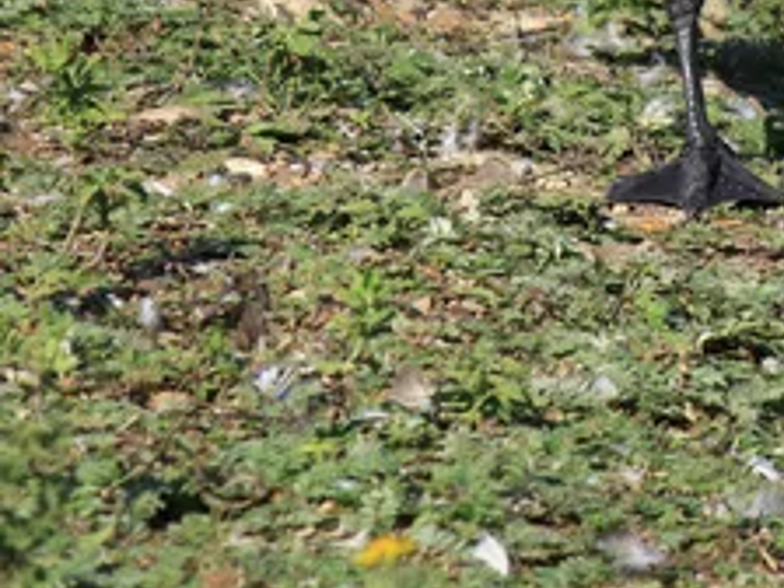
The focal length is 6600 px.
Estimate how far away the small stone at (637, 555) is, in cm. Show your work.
Edge pixels: (601, 540), (661, 570)
Real size: about 9.5 cm
Size in the image = sqrt((661 - 601)^2 + (570 - 540)^2) = 67 px
Depth = focal length * real size / size in the image = 6600 * 9.5 / 67 = 935.8 cm
